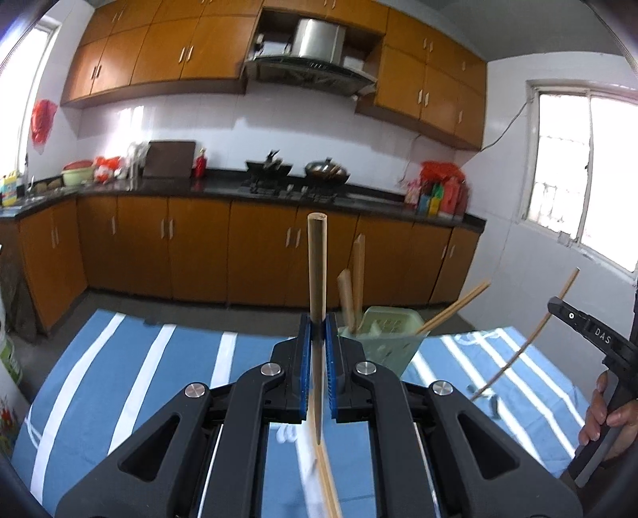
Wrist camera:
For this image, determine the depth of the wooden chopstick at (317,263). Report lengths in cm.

About 10.2 cm from the camera.

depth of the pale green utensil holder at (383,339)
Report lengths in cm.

Looks like 32.0 cm.

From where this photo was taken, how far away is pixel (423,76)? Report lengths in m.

1.384 m.

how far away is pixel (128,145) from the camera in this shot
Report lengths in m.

1.330 m from the camera.

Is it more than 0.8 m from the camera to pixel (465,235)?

yes

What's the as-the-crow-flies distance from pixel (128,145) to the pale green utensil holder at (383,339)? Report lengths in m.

Looks like 2.110 m.

